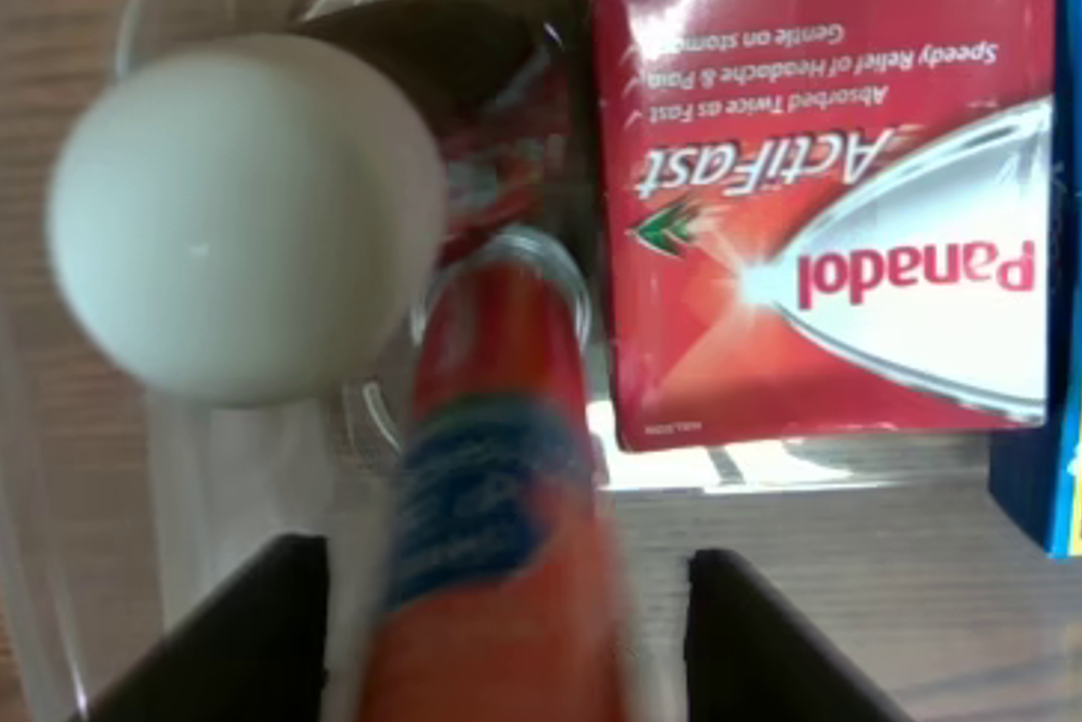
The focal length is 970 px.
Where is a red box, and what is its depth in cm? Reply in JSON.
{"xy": [824, 25], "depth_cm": 14.6}
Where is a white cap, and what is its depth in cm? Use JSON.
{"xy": [248, 170], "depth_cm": 7.0}
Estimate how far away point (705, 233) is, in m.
0.15
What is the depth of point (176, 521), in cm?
21.2
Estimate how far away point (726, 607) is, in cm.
7.8
